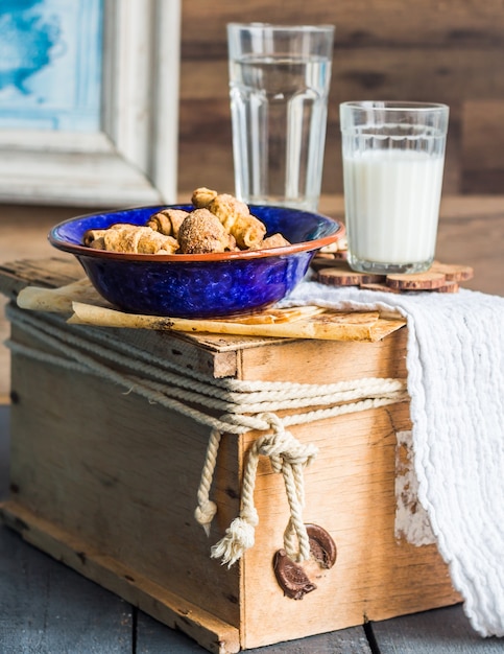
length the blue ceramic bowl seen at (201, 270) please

around 175 mm

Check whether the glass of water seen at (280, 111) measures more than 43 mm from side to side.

yes

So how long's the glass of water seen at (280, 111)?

around 133 mm

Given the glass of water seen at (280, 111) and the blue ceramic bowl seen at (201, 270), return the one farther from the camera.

the glass of water

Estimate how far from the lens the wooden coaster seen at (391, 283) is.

around 1081 mm

